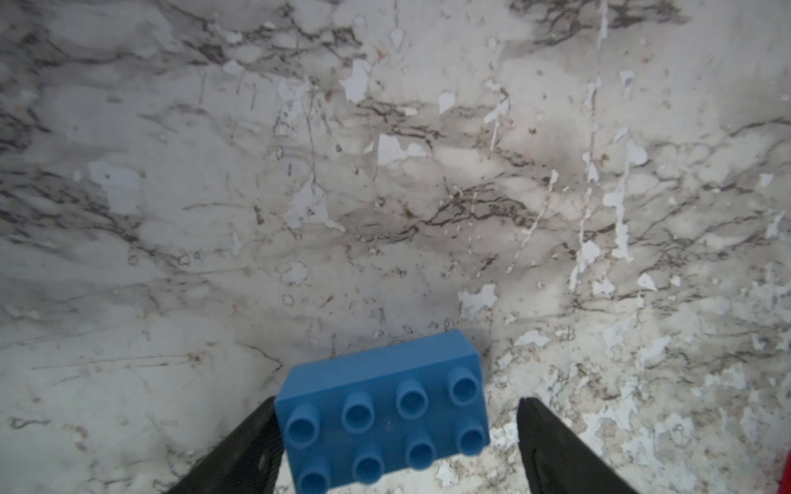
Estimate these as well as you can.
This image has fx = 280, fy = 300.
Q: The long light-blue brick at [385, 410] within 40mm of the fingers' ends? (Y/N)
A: Y
